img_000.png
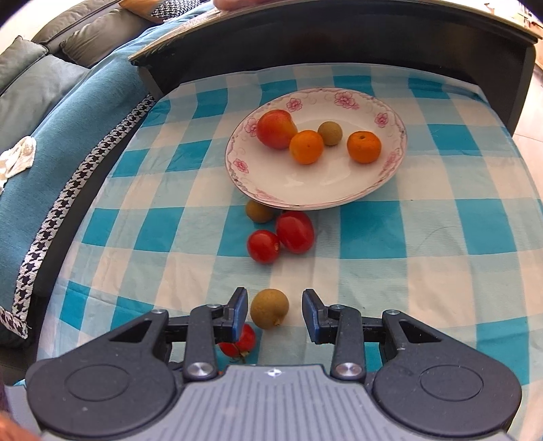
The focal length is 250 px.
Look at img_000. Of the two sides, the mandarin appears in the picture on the right.
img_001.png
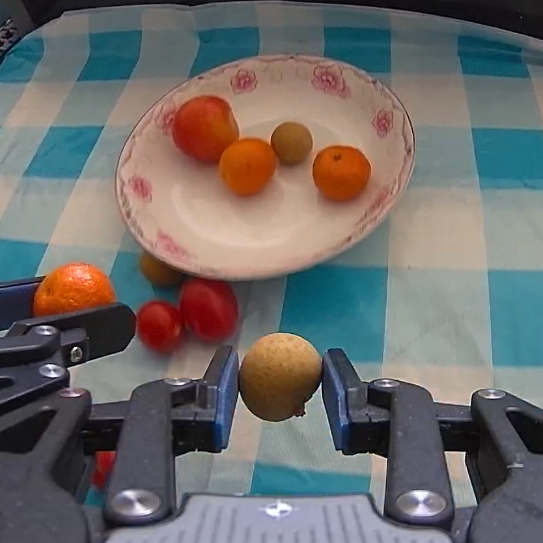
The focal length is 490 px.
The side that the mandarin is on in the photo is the left.
